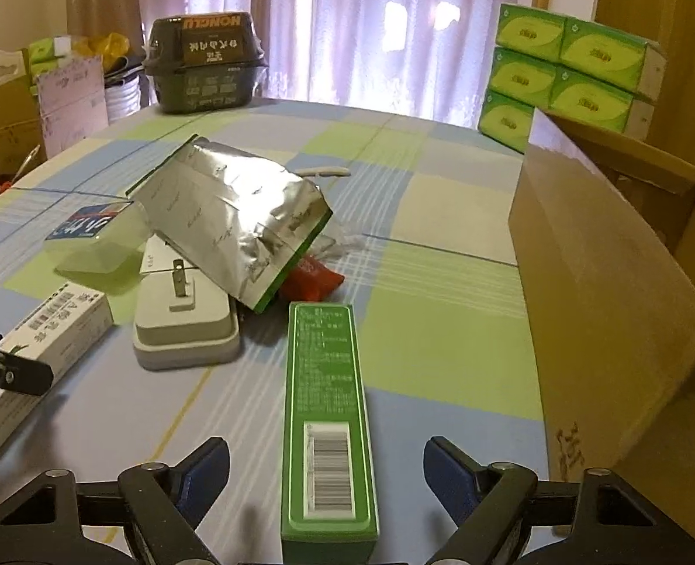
(1) Quick one: depth of the spot at (547, 416)?
1) 120 mm 2) 226 mm
Solution: 2
(2) Is the camera closer to the spot at (425, 206) than to the spot at (123, 128)?
1) Yes 2) No
Solution: 1
(3) How far is the spot at (356, 544) from where the picture was taken?
1) 115 mm 2) 28 mm 3) 14 mm 4) 57 mm
Solution: 1
